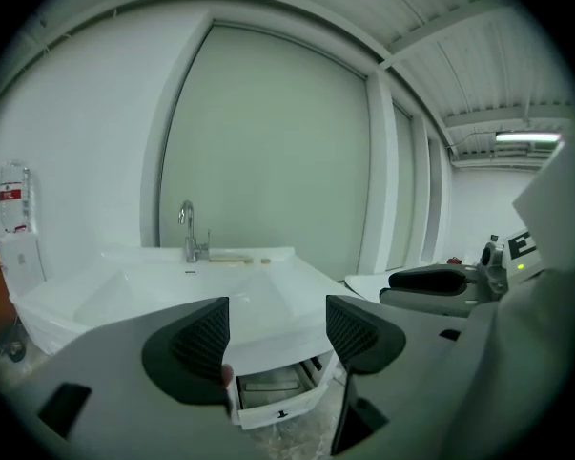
Please tell me the depth of the spot at 295,195 as seen from the camera.
(1) 1.72 meters
(2) 0.90 meters
2
camera to the spot at 338,222 distance pls
(1) 3.43 meters
(2) 1.08 meters
(3) 1.92 meters
2
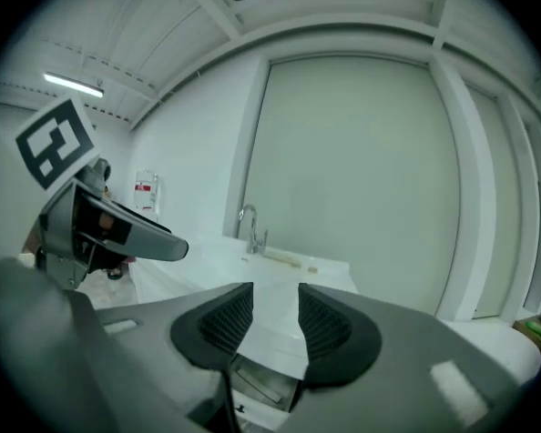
Please tell me the depth of the spot at 382,155 as seen from the camera.
(1) 0.65 meters
(2) 1.03 meters
(3) 0.40 meters
1
camera to the spot at 232,118 distance pls
(1) 0.29 meters
(2) 0.90 meters
(3) 0.51 meters
2
